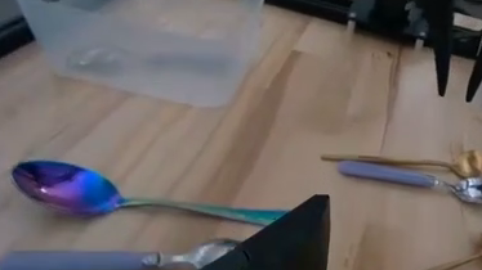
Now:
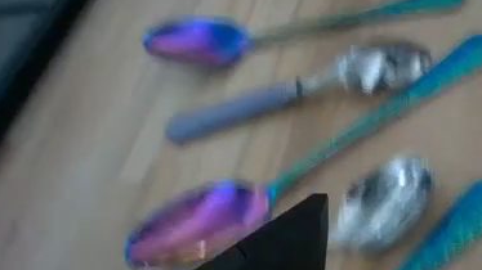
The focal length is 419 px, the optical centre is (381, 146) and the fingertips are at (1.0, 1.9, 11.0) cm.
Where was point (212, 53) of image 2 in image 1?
[82, 206]
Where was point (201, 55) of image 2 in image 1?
[70, 205]
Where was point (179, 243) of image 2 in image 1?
out of view
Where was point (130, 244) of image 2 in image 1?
out of view
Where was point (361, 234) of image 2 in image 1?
out of view
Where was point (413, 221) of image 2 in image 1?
out of view
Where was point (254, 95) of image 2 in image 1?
[106, 255]
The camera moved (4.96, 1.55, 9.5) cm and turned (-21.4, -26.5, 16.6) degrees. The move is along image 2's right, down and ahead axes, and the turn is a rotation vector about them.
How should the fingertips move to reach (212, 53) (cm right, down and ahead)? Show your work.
In image 1: (82, 206)
Lens distortion: small
With the camera's turn undone = (82, 206) rotated by (21.4, 26.5, -16.6) degrees = (318, 94)
Disparity in x = 318 - 212 = 106 px
Pixels from centre = 318 - 381 = -63 px
Depth = (focal length × move right - pixels from centre × move ahead) / disparity = (419 × 4.96 - (-63) × 9.5) / 106 = (2078.24 - (-598.5)) / 106 = 2676.74 / 106 = 25.3 cm
Right of the camera = (x - centre x) × depth / focal length = (212 - 381) × 25.3 / 419 = -10.2 cm
Down from the camera = (y - centre y) × depth / focal length = (53 - 146) × 25.3 / 419 = -5.6 cm
Offset = (right, down, depth) - fingertips = (-10.2, -5.6, 25.3) - (1.0, 1.9, 11.0) = (-11.2, -7.5, 14.3) cm
Would closing now pinch that exact spot? no
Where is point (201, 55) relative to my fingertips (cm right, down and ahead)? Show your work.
In image 1: (70, 205)
Lens distortion: small
With the camera's turn undone = (70, 205) rotated by (21.4, 26.5, -16.6) degrees = (310, 95)
Disparity in x = 310 - 201 = 109 px
Pixels from centre = 310 - 381 = -71 px
Depth = (focal length × move right - pixels from centre × move ahead) / disparity = (419 × 4.96 - (-71) × 9.5) / 109 = (2078.24 - (-674.5)) / 109 = 2752.74 / 109 = 25.3 cm
Right of the camera = (x - centre x) × depth / focal length = (201 - 381) × 25.3 / 419 = -10.9 cm
Down from the camera = (y - centre y) × depth / focal length = (55 - 146) × 25.3 / 419 = -5.5 cm
Offset = (right, down, depth) - fingertips = (-10.9, -5.5, 25.3) - (1.0, 1.9, 11.0) = (-11.9, -7.4, 14.3) cm
Would closing now pinch that exact spot? no
